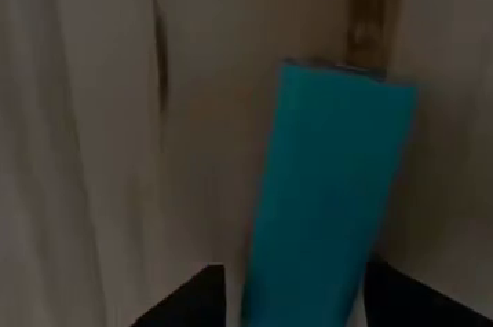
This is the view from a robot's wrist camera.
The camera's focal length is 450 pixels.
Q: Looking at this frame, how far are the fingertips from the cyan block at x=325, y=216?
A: ~32 millimetres.
